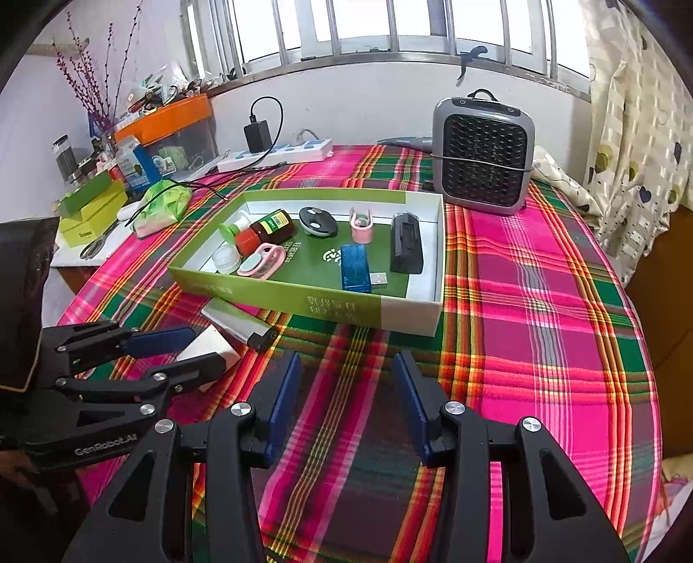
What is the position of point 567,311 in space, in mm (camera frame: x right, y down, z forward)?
(188, 18, 167)

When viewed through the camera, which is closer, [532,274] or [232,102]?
[532,274]

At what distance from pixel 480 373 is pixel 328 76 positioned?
2.217 ft

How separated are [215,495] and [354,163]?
1.536 ft

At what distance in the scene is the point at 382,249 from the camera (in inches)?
9.56

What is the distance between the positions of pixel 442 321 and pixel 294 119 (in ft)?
2.14

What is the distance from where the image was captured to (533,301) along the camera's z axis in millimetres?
179

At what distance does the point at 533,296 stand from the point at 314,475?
0.693ft

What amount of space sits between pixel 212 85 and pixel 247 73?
0.344ft

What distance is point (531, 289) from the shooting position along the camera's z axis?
189 mm

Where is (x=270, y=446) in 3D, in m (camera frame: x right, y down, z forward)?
(-0.022, 0.046, 0.067)

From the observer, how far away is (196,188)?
0.46 m

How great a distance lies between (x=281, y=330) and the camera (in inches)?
7.58

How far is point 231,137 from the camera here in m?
0.64

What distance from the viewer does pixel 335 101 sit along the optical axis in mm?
537

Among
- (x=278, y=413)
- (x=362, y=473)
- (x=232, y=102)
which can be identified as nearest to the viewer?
(x=278, y=413)

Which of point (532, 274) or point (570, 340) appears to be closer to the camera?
point (570, 340)

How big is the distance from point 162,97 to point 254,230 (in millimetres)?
609

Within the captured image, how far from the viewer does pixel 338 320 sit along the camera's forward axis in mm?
189

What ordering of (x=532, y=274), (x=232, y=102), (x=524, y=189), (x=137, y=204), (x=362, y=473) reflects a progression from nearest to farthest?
(x=362, y=473)
(x=532, y=274)
(x=524, y=189)
(x=137, y=204)
(x=232, y=102)

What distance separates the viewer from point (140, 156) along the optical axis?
1.548ft

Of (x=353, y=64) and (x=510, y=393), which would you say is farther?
(x=353, y=64)

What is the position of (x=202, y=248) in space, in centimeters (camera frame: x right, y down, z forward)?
(-15.3, -4.5, 25.6)
